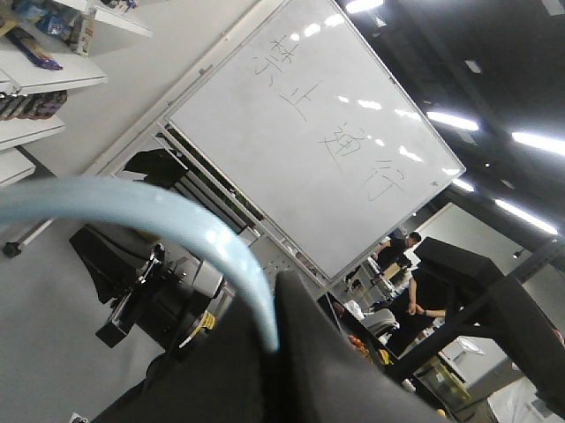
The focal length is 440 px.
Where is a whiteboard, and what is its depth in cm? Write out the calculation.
Position in the image: (310, 132)
Edges: (239, 49), (405, 218)
Apparent size = sqrt((405 - 239)^2 + (218 - 49)^2) = 237 px
Physical size ≈ 115.2 cm
Depth = focal length * physical size / apparent size = 440 * 115.2 / 237 = 213.9 cm
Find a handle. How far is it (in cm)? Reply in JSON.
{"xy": [177, 220], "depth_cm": 7.6}
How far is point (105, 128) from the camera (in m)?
2.287
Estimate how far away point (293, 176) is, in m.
2.081
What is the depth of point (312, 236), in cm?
219.0
